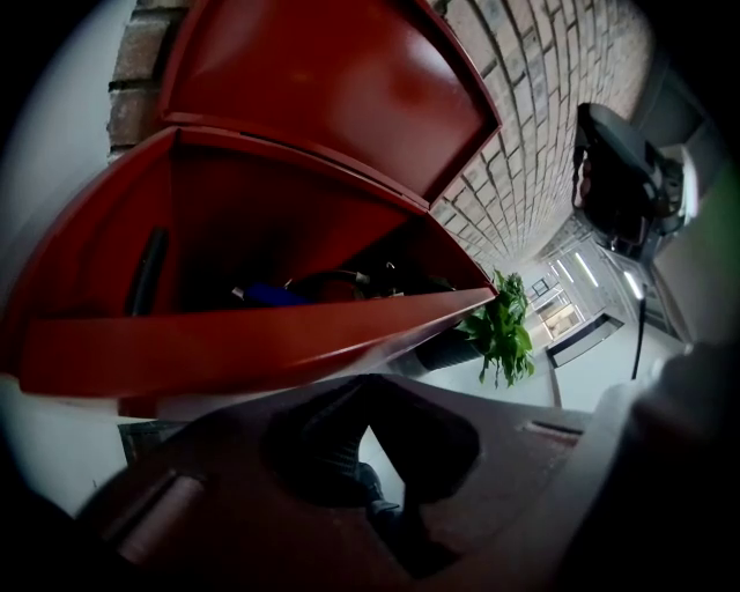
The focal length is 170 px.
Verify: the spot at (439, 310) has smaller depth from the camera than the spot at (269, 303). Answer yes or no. yes
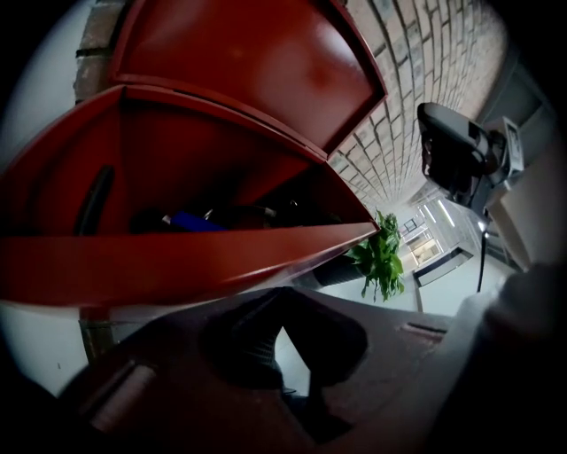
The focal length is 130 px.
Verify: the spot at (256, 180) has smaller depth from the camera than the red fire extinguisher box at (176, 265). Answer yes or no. no
